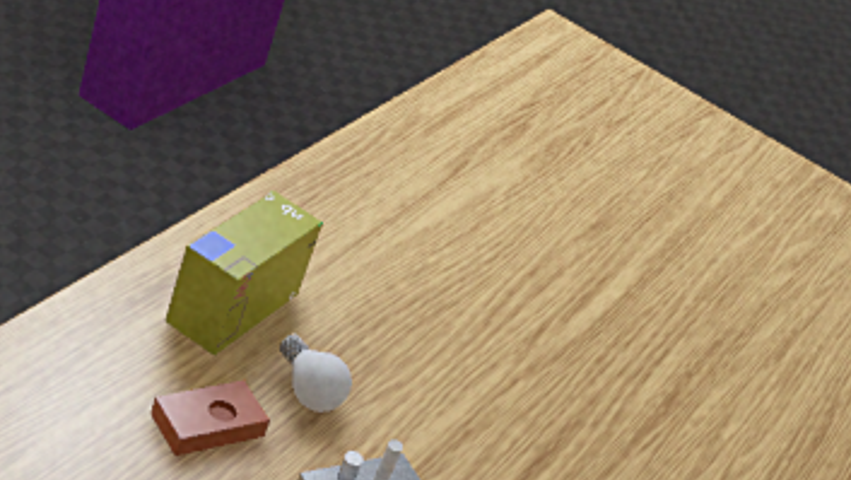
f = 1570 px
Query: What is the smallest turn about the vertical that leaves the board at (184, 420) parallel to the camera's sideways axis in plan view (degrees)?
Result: 33°
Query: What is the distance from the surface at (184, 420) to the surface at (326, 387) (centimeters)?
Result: 9.8 cm
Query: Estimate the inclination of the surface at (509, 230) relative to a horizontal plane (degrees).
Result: 0°
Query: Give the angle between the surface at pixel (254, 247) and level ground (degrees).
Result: 0°
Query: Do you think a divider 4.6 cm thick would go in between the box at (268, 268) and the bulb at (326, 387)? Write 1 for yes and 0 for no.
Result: 0
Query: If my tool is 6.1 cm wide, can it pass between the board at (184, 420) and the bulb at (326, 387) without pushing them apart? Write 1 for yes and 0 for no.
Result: 0
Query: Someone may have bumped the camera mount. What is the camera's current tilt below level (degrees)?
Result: 34°
